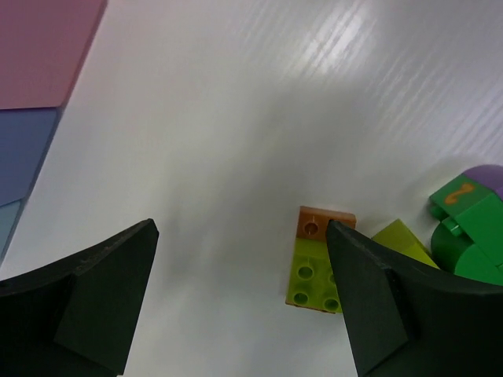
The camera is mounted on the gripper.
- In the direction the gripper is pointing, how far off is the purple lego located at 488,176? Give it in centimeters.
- approximately 1.9 cm
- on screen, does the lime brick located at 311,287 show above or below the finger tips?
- below
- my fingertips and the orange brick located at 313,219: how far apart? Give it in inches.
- approximately 1.8 in
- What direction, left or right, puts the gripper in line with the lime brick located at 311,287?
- right
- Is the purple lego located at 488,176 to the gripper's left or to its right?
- right
